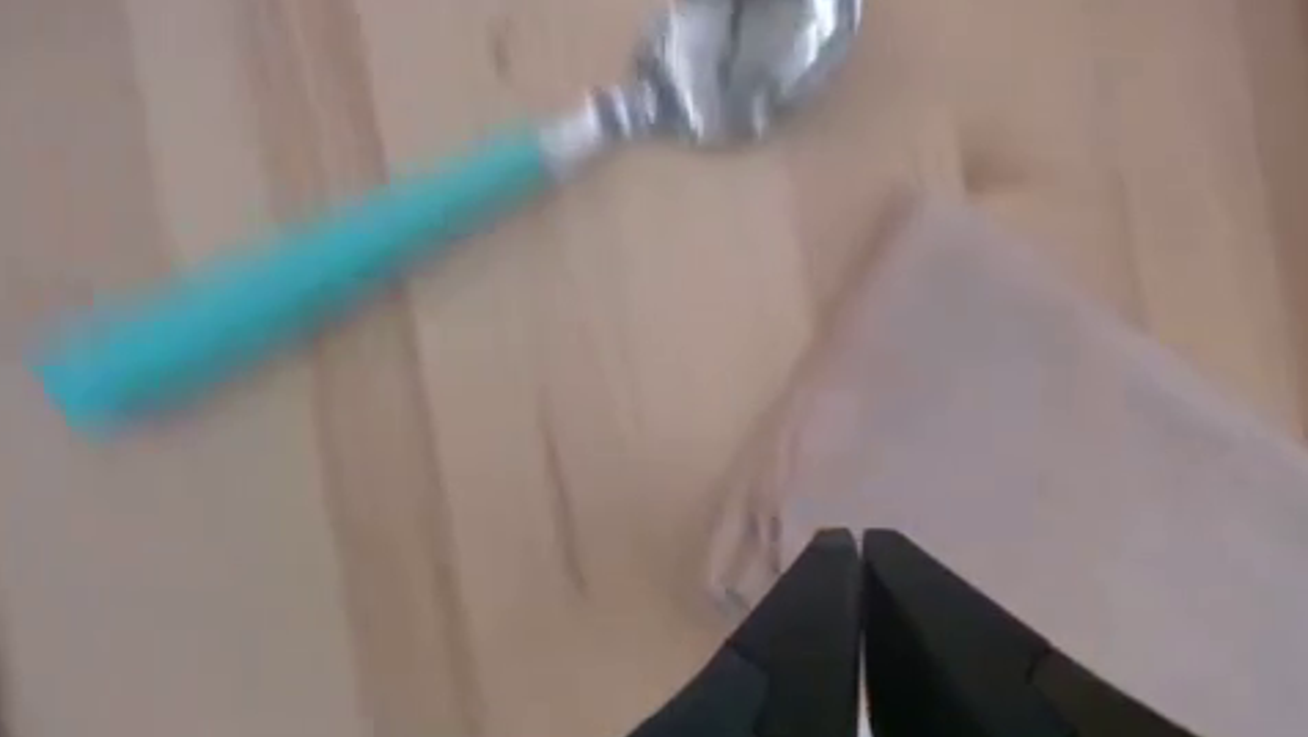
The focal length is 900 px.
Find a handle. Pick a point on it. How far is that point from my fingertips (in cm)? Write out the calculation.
Where the fingertips would meet: at (860, 563), depth ≈ 10.9 cm
Handle: at (155, 347), depth ≈ 18.3 cm
Forward = object depth − fingertip depth = 18.3 − 10.9 = 7.4 cm
Right of the fingertips ≈ -13.8 cm
Down from the fingertips ≈ -3.2 cm
Distance = √(forward² + right² + down²) = √(7.4² + (-13.8)² + (-3.2)²) = 16.0 cm
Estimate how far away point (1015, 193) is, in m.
0.240
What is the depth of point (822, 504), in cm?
22.6
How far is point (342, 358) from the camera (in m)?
0.202
